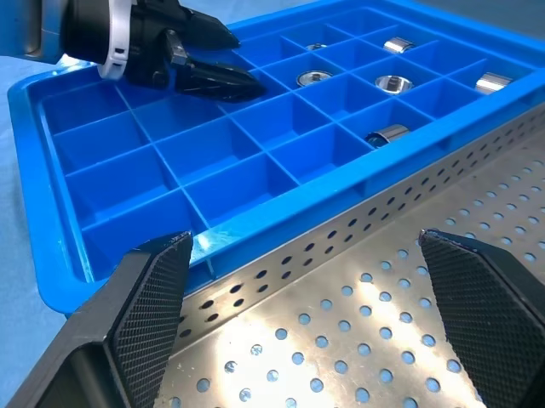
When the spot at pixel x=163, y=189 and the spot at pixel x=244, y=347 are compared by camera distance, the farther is the spot at pixel x=163, y=189.
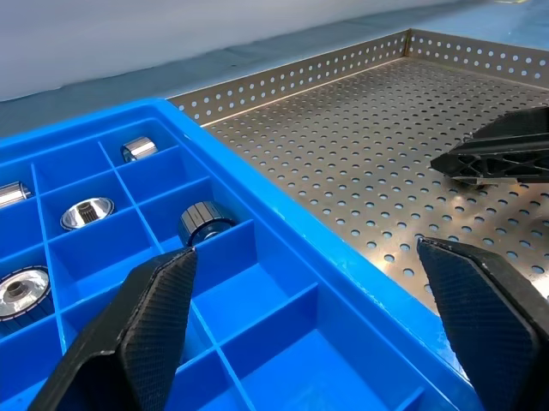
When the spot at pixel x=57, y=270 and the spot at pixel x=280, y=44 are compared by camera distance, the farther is the spot at pixel x=280, y=44.
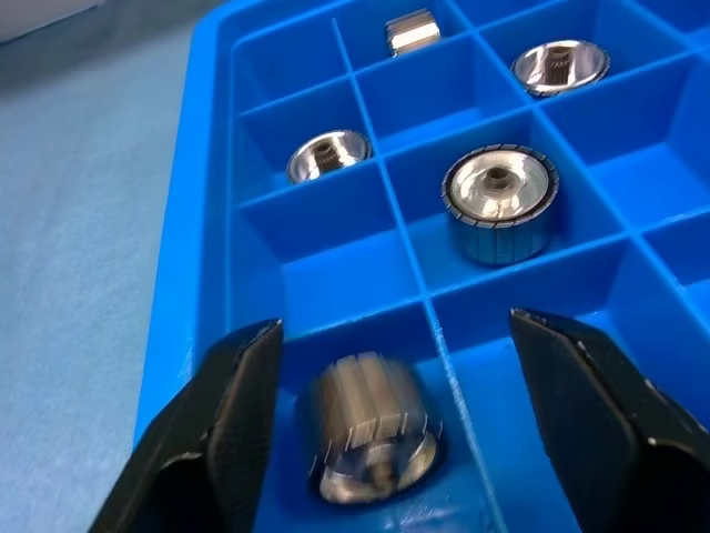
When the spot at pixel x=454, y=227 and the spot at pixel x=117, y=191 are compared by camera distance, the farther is the spot at pixel x=117, y=191.
